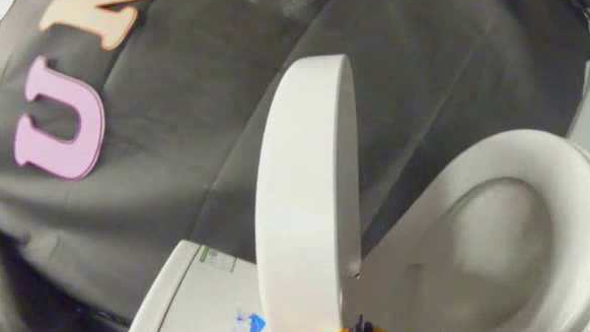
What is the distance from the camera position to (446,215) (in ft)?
1.202

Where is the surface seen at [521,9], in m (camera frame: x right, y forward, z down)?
(0.503, 0.576, -0.459)

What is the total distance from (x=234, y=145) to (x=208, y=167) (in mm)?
77

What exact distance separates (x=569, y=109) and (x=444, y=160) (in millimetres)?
370

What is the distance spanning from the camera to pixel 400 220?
424mm

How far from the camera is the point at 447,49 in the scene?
621 millimetres

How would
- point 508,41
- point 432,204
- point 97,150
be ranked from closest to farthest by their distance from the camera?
point 432,204 → point 508,41 → point 97,150

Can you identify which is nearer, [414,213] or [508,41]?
[414,213]

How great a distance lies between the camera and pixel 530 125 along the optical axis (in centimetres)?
61.9

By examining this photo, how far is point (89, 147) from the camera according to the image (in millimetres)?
684

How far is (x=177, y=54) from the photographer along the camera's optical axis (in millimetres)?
642

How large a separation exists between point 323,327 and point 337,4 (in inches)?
27.05

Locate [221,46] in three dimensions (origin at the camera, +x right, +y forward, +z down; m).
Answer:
(-0.162, 0.641, -0.284)

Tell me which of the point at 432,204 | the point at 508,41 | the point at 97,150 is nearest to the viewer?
the point at 432,204

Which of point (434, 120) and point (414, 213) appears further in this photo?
point (434, 120)

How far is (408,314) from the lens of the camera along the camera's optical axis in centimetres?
38.3

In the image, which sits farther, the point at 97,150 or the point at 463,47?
the point at 97,150

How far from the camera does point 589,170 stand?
0.183 meters

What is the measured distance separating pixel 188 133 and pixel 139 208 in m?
0.229

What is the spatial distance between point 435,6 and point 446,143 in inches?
14.11

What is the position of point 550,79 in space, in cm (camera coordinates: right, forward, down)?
(58.0, 59.0, -26.1)

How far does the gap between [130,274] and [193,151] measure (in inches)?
15.18

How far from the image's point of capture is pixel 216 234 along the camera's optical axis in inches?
28.20
